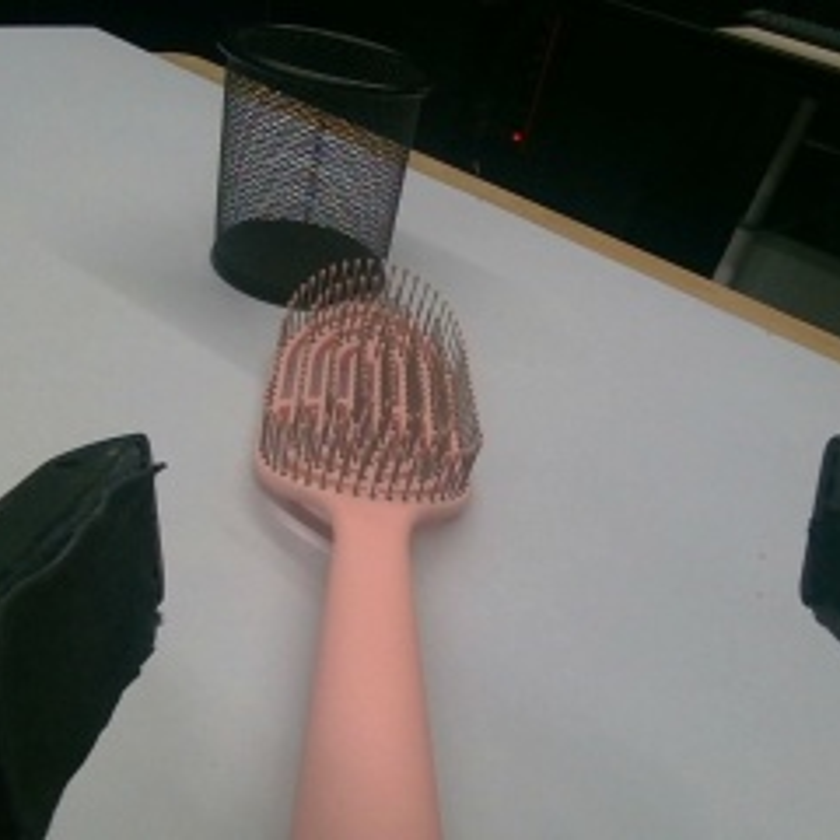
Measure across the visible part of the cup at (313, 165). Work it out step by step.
True size ≈ 7.6 cm
Endpoints: (223, 161), (405, 170)
Size in pixels = √((405 - 223)² + (170 - 161)²) = 182 px
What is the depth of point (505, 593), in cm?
22.4
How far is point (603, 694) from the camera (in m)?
0.202
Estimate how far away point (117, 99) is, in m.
0.511
